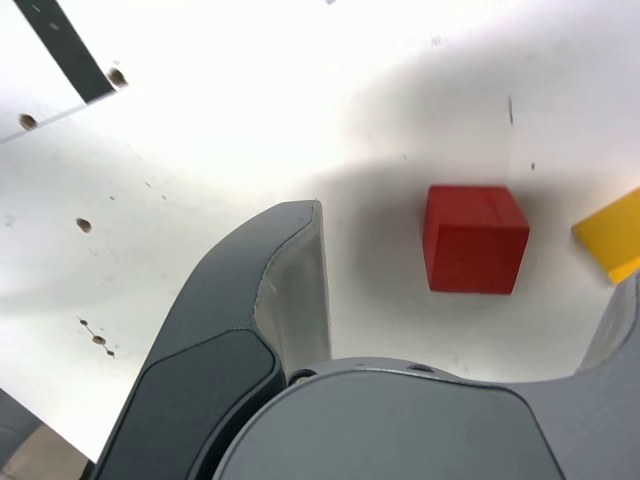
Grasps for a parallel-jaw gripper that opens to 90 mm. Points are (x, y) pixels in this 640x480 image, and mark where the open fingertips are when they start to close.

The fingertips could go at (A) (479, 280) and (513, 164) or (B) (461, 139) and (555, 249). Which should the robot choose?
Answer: A

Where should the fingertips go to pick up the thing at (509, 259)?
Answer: [[386, 214], [552, 203]]

